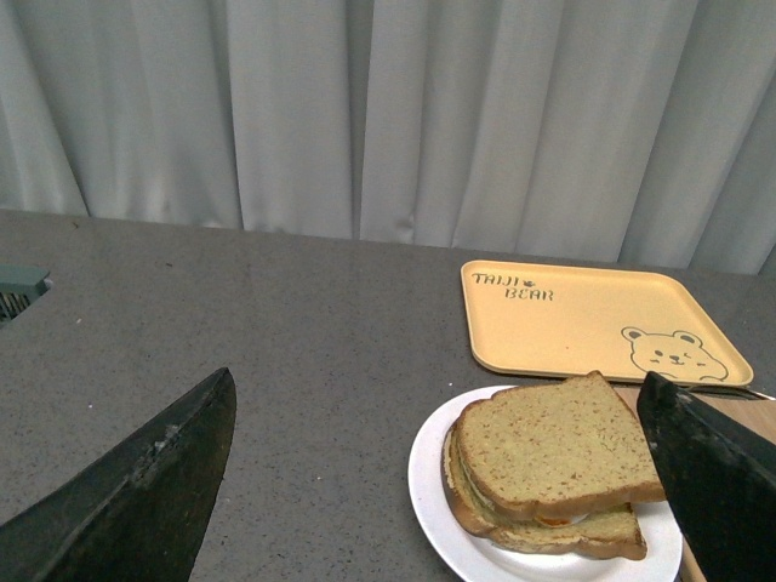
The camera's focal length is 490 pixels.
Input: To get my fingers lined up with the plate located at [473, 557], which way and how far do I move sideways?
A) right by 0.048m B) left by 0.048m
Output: A
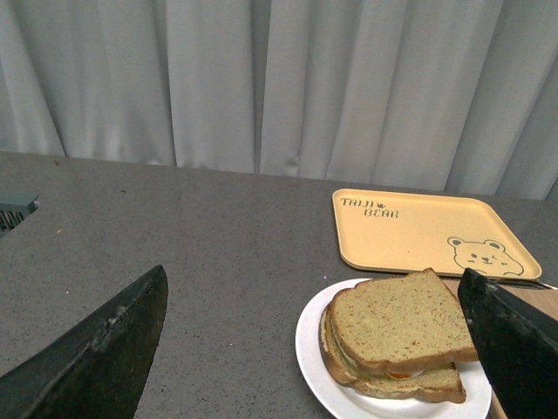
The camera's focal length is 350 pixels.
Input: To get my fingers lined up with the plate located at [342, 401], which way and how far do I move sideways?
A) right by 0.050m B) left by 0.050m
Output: A
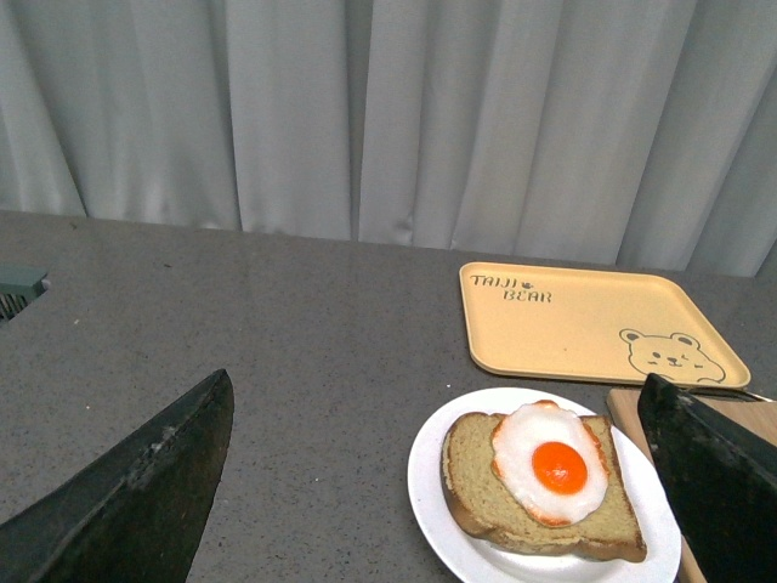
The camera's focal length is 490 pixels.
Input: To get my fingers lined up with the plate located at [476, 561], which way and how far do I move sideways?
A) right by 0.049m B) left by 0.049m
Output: A
